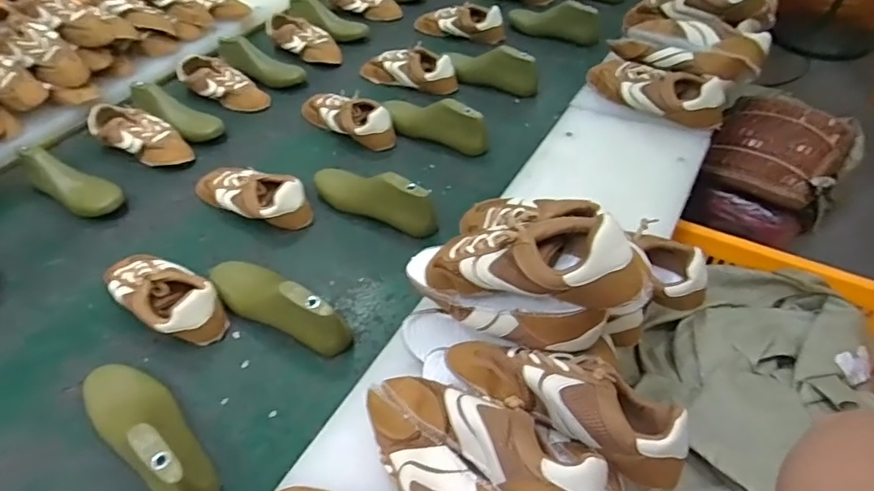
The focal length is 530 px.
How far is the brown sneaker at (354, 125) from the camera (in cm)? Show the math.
Opposite edges: (304, 101), (396, 140)
Physical size across the line of sight ~ 18.8 cm
Size in the image = sqrt((396 - 304)**2 + (140 - 101)**2) = 100 px
Distance from the camera = focal length * physical size / size in the image = 530 * 18.8 / 100 = 99.6 cm
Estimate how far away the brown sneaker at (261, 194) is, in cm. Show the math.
Opposite edges: (196, 183), (313, 216)
Physical size across the line of sight ~ 19.9 cm
Size in the image = sqrt((313 - 196)**2 + (216 - 183)**2) = 122 px
Distance from the camera = focal length * physical size / size in the image = 530 * 19.9 / 122 = 86.5 cm
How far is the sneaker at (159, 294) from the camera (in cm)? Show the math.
Opposite edges: (107, 269), (228, 329)
Physical size across the line of sight ~ 18.2 cm
Size in the image = sqrt((228 - 107)**2 + (329 - 269)**2) = 135 px
Distance from the camera = focal length * physical size / size in the image = 530 * 18.2 / 135 = 71.5 cm
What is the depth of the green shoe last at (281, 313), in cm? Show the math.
Opposite edges: (209, 271), (353, 339)
Physical size across the line of sight ~ 20.6 cm
Size in the image = sqrt((353 - 209)**2 + (339 - 271)**2) = 159 px
Distance from the camera = focal length * physical size / size in the image = 530 * 20.6 / 159 = 68.7 cm
